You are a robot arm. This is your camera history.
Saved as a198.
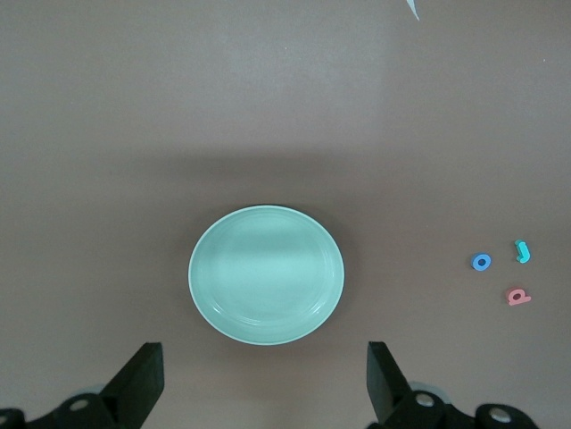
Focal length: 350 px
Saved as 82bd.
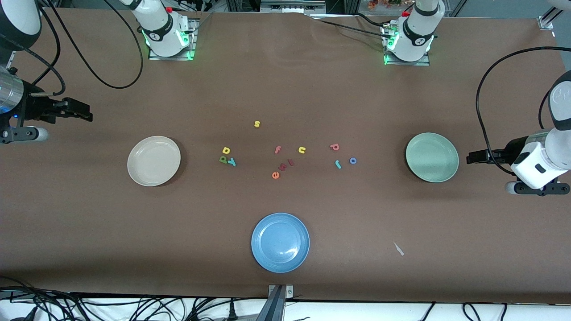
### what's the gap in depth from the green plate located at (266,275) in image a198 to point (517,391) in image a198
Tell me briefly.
By about 93 mm.

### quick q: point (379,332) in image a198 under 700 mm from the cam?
yes

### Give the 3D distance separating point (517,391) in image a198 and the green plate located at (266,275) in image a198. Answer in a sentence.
That's roughly 459 mm.

